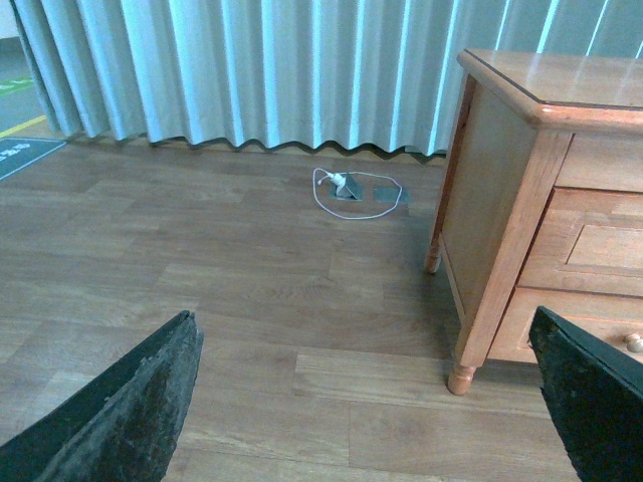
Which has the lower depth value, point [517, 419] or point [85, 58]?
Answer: point [517, 419]
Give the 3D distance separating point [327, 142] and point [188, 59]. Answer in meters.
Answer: 0.62
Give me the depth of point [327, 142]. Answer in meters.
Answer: 1.72
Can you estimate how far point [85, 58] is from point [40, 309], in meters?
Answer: 1.12
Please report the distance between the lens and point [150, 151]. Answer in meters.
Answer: 1.62
